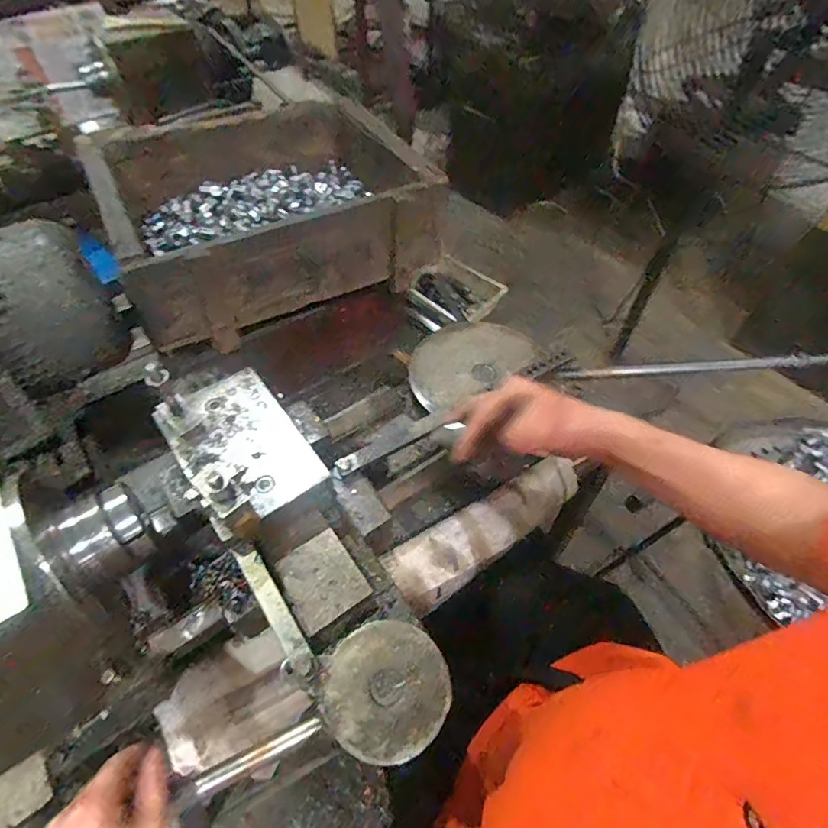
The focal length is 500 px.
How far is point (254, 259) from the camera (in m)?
0.64
